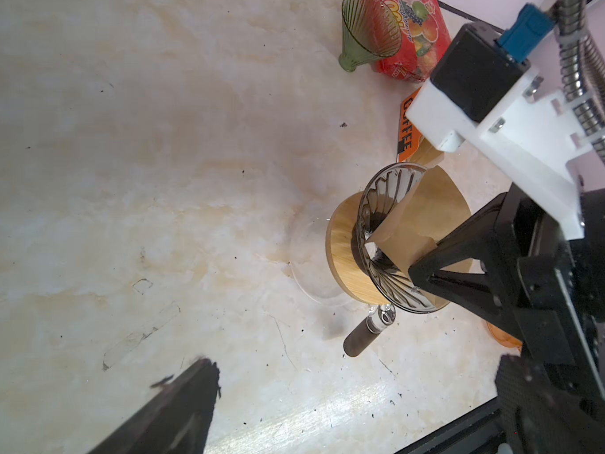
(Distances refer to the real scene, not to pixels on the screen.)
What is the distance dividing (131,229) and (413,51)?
1.483 ft

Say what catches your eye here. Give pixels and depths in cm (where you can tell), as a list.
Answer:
- green dripper (367,28): 42.7 cm
- coffee filter (423,217): 20.2 cm
- orange filter box (408,130)

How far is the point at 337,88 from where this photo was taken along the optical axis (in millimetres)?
438

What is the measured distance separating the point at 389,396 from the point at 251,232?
0.858 feet

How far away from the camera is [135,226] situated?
0.325 metres

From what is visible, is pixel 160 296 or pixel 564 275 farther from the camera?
pixel 160 296

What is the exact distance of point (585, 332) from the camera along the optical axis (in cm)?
9.9

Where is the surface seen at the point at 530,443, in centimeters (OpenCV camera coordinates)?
(6.2, 5.5, 7.4)

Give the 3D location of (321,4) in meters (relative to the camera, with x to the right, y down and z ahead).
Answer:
(0.032, -0.334, 0.459)

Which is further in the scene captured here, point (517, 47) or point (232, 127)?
point (232, 127)

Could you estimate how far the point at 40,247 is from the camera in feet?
0.988

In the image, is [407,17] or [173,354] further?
[407,17]

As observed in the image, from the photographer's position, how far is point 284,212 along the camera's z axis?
376 millimetres

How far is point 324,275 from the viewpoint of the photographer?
0.379m

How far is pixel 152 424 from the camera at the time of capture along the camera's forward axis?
0.076m

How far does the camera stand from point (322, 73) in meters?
0.434

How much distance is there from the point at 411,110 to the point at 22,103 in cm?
35.7

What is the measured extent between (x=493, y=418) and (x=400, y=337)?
0.204m
